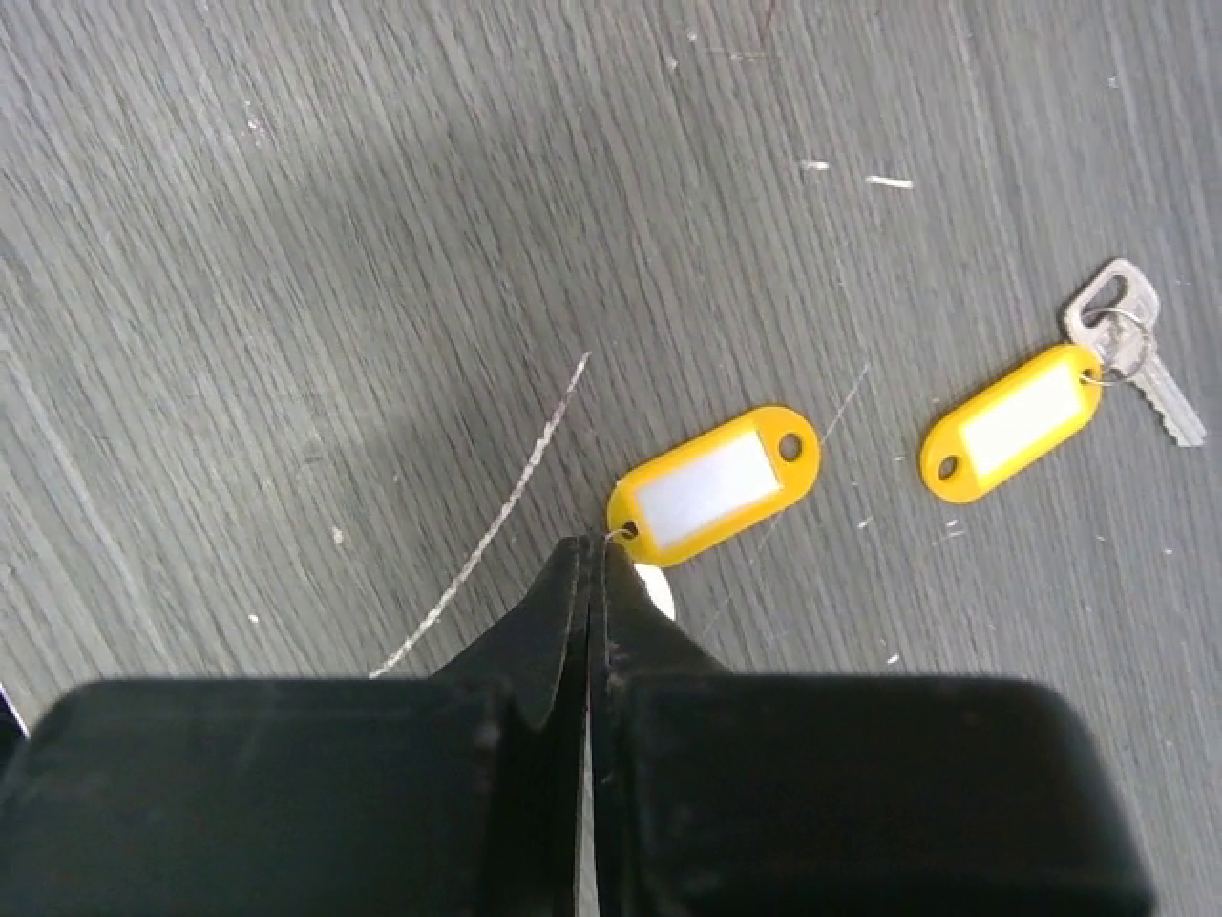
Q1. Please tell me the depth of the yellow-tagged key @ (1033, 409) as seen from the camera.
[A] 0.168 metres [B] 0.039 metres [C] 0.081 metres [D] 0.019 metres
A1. [A] 0.168 metres

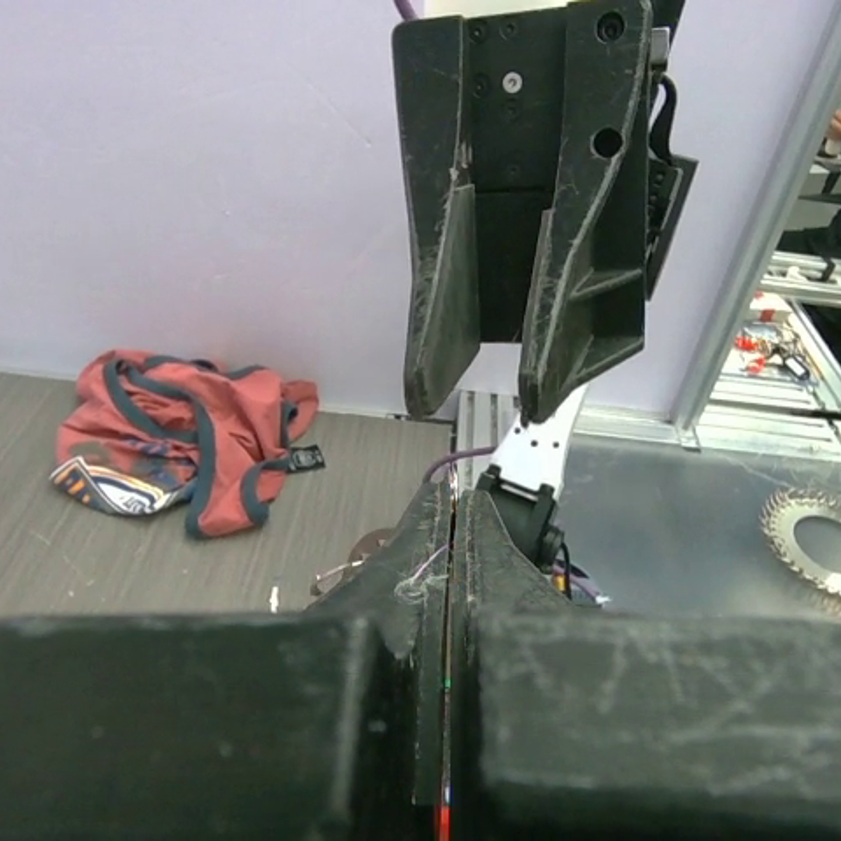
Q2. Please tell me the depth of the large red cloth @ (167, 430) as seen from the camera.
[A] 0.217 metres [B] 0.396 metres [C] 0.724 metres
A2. [C] 0.724 metres

